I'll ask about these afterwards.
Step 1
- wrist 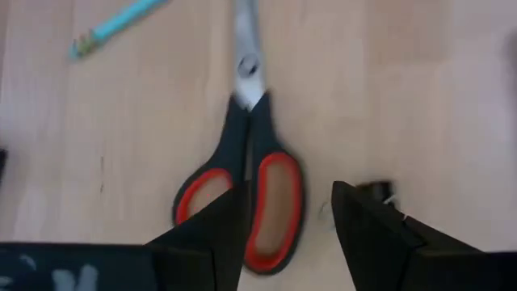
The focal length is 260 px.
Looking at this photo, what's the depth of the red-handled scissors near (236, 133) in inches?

Roughly 6.3 inches.

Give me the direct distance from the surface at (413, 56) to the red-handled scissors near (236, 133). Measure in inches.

Roughly 4.7 inches.

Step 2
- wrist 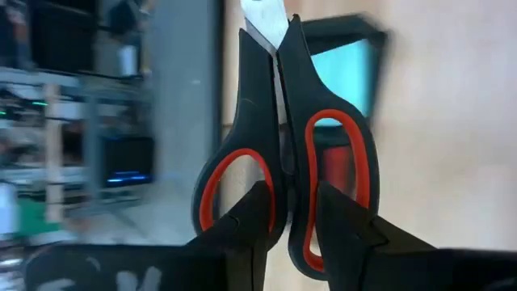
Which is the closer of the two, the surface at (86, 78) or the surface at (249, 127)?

The surface at (249, 127).

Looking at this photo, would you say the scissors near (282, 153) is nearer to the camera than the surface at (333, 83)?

Yes.

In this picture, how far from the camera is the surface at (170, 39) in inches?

Roughly 97.5 inches.

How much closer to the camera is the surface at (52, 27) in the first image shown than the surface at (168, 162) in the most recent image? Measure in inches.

93.5 inches.

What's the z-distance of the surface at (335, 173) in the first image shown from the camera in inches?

Roughly 6.2 inches.

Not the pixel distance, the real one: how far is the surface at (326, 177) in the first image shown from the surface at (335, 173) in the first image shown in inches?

Roughly 0.2 inches.

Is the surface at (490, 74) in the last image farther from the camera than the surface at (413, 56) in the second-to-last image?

Yes.

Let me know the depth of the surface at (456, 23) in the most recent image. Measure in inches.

Roughly 8.3 inches.

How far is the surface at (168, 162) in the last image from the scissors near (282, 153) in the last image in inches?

Roughly 103.2 inches.

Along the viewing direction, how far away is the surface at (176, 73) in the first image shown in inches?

Roughly 6.8 inches.

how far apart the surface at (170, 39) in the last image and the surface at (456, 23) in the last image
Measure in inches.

Roughly 104.4 inches.

